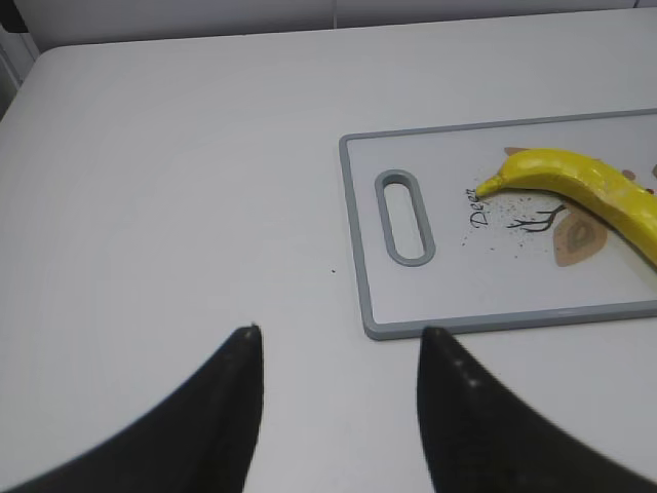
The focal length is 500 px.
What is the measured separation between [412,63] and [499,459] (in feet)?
1.85

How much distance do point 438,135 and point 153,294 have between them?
1.003 feet

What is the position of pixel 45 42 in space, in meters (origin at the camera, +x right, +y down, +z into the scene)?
(-0.363, -0.240, 0.646)

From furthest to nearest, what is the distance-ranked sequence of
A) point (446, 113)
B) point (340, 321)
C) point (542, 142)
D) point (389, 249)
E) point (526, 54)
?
point (526, 54), point (446, 113), point (542, 142), point (389, 249), point (340, 321)

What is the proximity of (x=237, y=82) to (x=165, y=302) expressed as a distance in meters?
0.29

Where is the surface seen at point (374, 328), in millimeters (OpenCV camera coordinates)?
(31, 71, 370)

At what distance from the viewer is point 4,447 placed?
33.0cm

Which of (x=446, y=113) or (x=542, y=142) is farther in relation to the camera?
(x=446, y=113)

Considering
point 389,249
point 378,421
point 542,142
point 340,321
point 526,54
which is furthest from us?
point 526,54

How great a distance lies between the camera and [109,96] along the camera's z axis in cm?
57.0

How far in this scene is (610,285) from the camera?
38.8 centimetres

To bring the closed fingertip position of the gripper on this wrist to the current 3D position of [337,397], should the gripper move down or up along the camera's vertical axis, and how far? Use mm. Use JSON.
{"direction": "down", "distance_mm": 81}

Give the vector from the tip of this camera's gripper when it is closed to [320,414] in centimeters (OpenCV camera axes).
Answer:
(-0.9, 9.0, 21.8)

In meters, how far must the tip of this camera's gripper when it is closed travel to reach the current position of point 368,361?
0.25

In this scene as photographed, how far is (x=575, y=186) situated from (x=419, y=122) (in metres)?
0.17

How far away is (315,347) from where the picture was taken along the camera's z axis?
0.37 metres

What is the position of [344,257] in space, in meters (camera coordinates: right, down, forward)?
(0.011, 0.021, 0.419)

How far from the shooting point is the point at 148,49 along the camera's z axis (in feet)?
2.06

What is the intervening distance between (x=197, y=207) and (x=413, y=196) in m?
0.20

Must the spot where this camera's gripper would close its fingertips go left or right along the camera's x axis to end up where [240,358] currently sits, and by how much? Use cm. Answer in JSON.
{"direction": "left", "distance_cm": 2.1}

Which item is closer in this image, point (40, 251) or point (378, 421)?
point (378, 421)

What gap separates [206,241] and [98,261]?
0.09 m

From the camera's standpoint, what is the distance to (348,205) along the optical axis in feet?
1.48

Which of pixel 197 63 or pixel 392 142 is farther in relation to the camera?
pixel 197 63

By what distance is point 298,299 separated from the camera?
0.40 metres

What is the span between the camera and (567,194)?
43.4 centimetres

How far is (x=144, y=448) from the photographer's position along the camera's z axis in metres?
0.07
